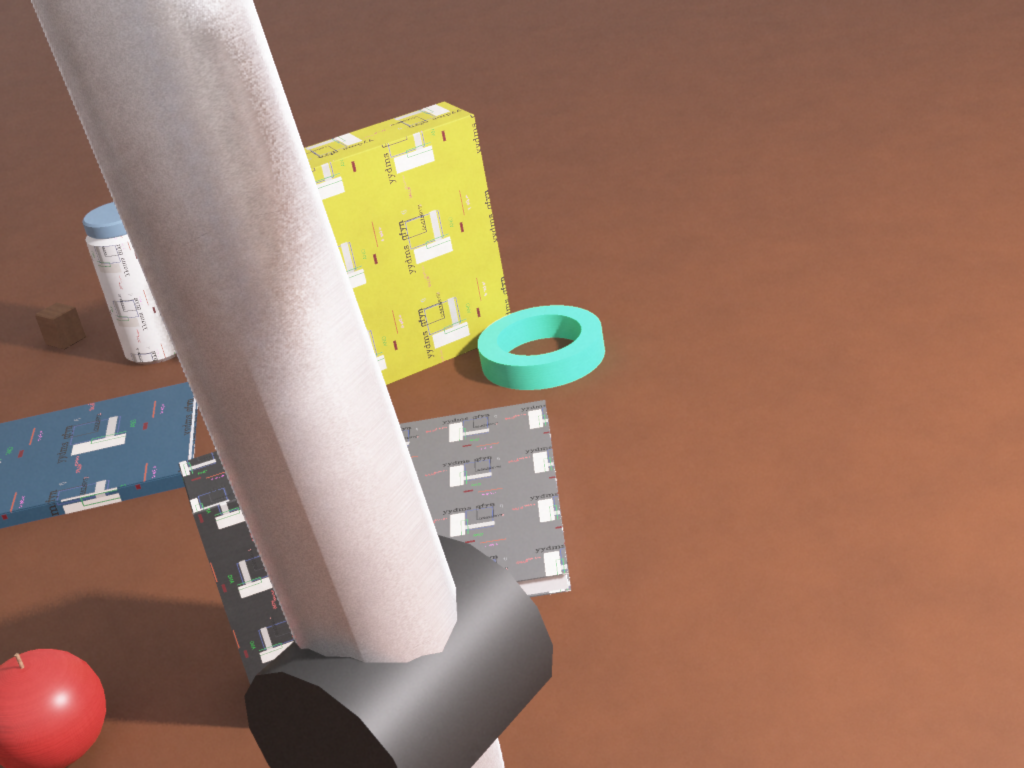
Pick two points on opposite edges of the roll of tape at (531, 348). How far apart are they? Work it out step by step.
Physical span ≈ 10.7 cm
Edge pixels: (480, 357), (602, 337)
Apparent span = √((602 - 480)² + (357 - 337)²) = 124 px
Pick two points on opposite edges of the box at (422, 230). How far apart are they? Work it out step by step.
Physical span ≈ 22.1 cm
Edge pixels: (385, 122), (464, 352)
Apparent span = √((464 - 385)² + (352 - 122)²) = 243 px
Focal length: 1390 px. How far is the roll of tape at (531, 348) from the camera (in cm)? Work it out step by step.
Depth = focal length · physical span / apparent span = 1390 · 10.7 / 124 = 119.9 cm
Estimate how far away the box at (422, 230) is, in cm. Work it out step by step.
Depth = focal length · physical span / apparent span = 1390 · 22.1 / 243 = 126.4 cm
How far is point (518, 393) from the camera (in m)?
1.19
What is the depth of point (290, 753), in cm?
63.9
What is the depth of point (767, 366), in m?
1.16
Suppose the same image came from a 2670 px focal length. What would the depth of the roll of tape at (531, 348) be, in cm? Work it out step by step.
Depth = focal length · physical span / apparent span = 2670 · 10.7 / 124 = 230.4 cm
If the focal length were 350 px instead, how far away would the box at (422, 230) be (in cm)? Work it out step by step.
Depth = focal length · physical span / apparent span = 350 · 22.1 / 243 = 31.8 cm
